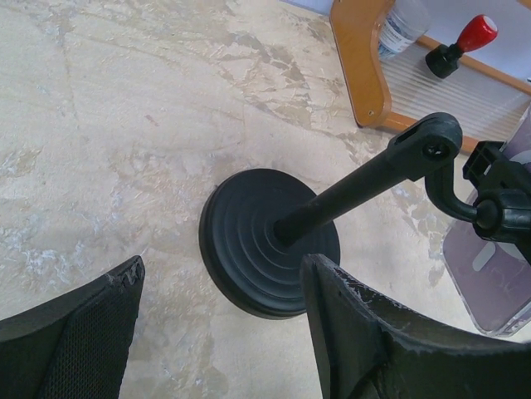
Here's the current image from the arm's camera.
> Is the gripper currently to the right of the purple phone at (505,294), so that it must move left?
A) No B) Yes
A)
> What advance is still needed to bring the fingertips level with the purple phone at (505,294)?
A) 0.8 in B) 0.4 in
B)
